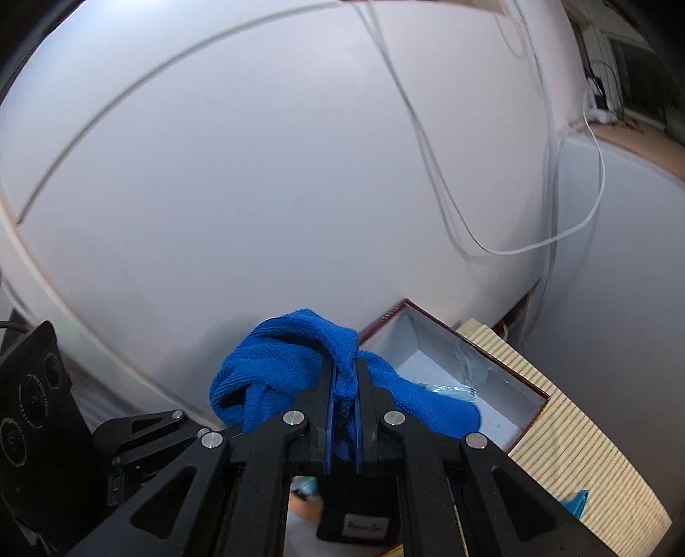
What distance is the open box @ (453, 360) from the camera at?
270 mm or so.
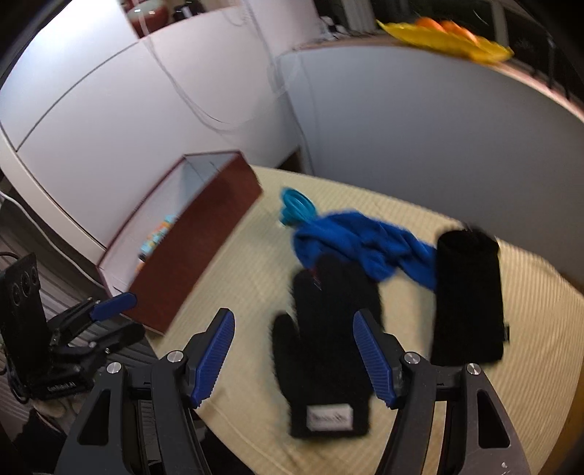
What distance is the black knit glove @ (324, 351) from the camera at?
207 mm or so.
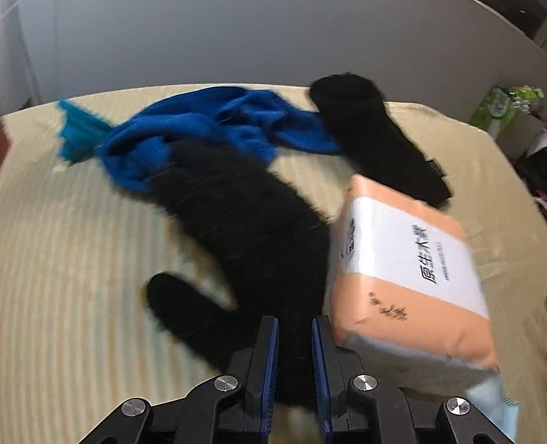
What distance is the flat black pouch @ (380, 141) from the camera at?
245 mm or so.
